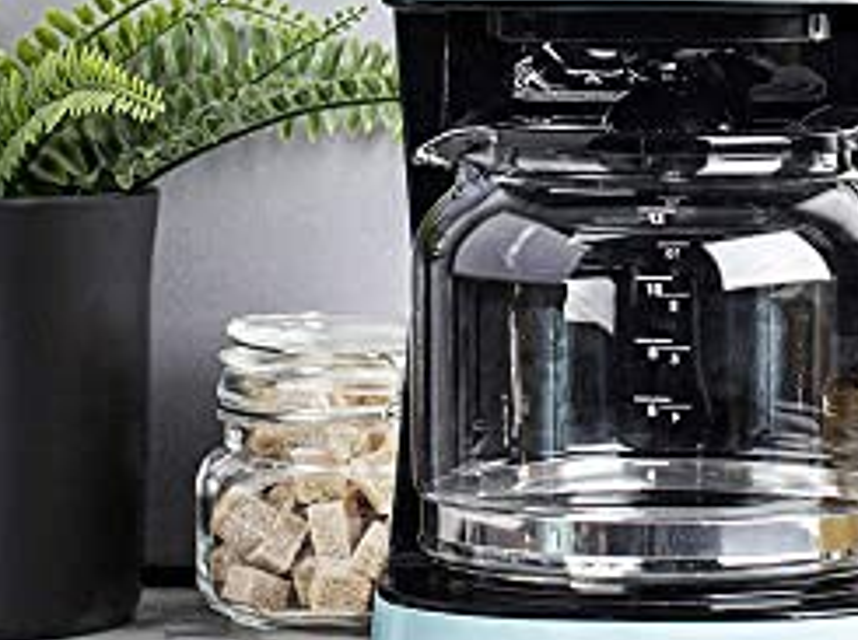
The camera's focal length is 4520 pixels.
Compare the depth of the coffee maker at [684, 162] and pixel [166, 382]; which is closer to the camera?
coffee maker at [684, 162]

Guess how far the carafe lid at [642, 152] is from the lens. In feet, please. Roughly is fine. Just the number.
4

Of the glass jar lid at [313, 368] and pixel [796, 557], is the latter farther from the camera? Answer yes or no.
no

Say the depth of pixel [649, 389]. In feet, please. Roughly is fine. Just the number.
4

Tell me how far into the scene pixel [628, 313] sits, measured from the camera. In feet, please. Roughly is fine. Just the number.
4

